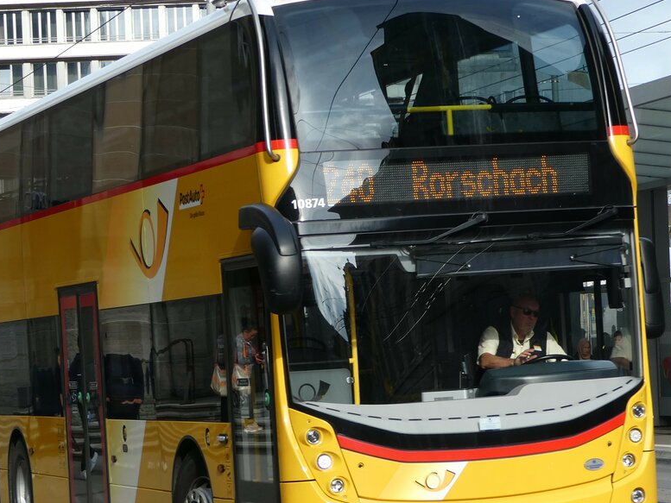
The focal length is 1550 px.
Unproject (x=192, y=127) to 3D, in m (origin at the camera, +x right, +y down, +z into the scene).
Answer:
(-0.97, -0.84, 10.61)

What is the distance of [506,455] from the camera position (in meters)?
9.24

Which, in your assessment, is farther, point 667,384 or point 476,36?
point 667,384

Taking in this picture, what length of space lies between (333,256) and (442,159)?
93 cm

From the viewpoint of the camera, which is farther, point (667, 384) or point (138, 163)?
point (667, 384)

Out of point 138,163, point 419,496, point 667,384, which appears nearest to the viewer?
point 419,496

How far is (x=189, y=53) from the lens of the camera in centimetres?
1073

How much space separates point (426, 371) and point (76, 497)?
5006 millimetres

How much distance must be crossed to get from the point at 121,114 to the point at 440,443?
427cm

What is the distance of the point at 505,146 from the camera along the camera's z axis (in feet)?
31.4

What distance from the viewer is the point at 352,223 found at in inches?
365

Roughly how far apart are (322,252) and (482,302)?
1032mm

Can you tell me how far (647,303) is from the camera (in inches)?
390

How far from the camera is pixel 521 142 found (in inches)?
379

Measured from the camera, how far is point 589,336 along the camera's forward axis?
9.60 m

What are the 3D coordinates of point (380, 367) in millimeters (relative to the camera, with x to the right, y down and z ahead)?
(267, 687, 9191)

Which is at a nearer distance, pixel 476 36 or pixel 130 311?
pixel 476 36

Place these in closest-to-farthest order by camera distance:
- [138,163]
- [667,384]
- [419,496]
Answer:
1. [419,496]
2. [138,163]
3. [667,384]

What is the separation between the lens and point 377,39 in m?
9.66

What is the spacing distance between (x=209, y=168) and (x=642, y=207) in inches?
743

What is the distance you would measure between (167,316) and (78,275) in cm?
203

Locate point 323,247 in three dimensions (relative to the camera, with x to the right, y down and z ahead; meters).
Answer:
(-0.07, -0.03, 9.22)

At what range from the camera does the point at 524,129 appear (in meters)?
9.66
